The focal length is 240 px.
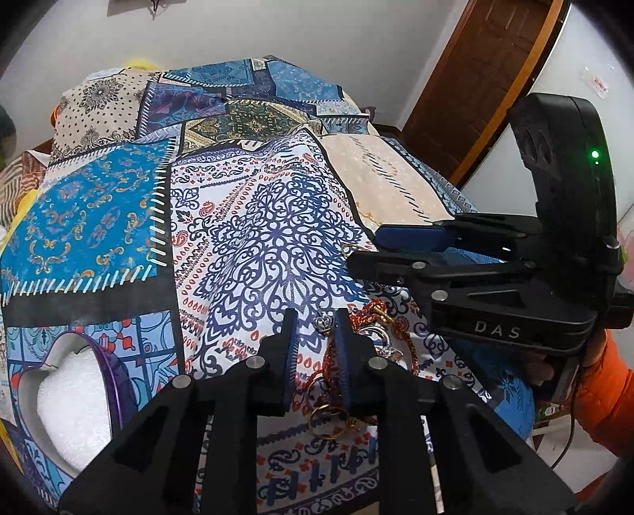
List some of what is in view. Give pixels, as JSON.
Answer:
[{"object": "small silver crown-shaped ring", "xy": [324, 322]}]

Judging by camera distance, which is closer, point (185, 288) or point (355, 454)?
point (355, 454)

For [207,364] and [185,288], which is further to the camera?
[185,288]

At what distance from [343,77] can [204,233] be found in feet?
5.60

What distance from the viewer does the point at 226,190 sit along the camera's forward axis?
0.709 ft

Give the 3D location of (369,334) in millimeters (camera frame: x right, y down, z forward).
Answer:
(30, 45, 133)

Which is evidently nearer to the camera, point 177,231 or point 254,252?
point 254,252

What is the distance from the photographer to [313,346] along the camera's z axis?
0.399 feet

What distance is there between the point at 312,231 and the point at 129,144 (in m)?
0.33

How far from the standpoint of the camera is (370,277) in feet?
0.47

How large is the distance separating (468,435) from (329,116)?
0.58 m

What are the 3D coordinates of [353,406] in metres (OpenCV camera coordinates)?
(0.011, 0.046, 0.064)

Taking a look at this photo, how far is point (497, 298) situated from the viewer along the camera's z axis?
0.08 meters

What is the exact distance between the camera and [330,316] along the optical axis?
0.434 ft

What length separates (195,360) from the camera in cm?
10.6

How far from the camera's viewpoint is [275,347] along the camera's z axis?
0.09 m

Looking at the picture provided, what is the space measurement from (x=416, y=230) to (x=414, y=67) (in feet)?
6.93

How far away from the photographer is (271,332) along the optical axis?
119 millimetres
